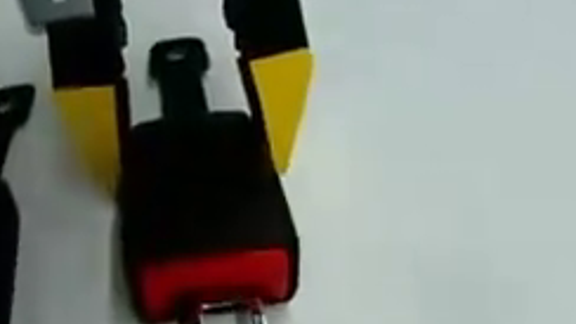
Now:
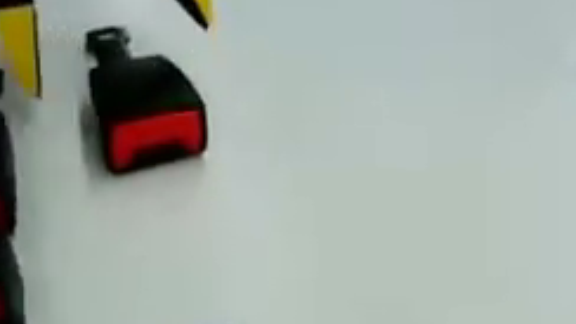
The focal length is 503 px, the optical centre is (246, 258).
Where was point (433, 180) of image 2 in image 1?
out of view
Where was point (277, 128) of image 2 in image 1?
[395, 248]
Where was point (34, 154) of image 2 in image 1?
[45, 245]
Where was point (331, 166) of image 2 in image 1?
out of view
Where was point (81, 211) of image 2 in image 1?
out of view
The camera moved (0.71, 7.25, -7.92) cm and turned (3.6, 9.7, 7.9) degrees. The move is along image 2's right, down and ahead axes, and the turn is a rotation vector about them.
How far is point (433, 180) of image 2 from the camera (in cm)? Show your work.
In image 1: out of view, so can't triangulate
Estimated depth ≈ 25.0 cm
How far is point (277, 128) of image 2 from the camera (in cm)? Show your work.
In image 1: (395, 248)
Lens distortion: small
Without the rotation = (395, 248) rotated by (-3.6, -9.7, -7.9) degrees = (306, 265)
Shift in y = 265 − 128 = 137 px
Pixels from centre = 265 − 258 = 7 px
Depth = (focal length × move down − pixels from centre × move ahead) ÷ shift = (503 × 7.25 − 7 × (-7.92)) ÷ 137 = (3646.75 − (-55.44)) ÷ 137 = 3702.19 ÷ 137 = 27.0 cm
